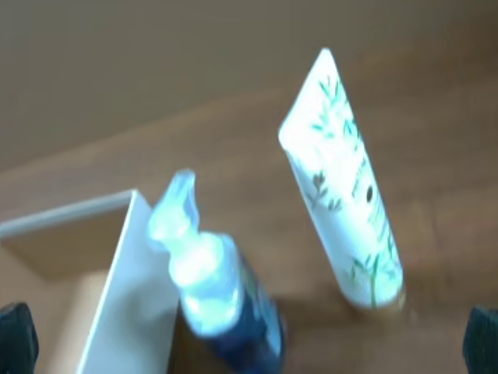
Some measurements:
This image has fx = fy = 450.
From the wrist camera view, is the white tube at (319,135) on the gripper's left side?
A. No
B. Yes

A

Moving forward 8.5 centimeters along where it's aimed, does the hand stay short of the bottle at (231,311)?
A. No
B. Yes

B

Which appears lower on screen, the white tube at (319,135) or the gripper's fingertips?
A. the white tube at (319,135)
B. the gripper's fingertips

B

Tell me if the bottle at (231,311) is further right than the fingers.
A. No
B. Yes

A

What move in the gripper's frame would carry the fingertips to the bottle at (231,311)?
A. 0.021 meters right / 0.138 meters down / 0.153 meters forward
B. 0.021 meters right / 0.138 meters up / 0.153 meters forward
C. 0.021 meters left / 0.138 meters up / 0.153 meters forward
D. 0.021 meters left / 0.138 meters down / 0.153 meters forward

D

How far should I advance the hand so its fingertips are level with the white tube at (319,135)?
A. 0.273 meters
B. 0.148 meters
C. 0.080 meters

B

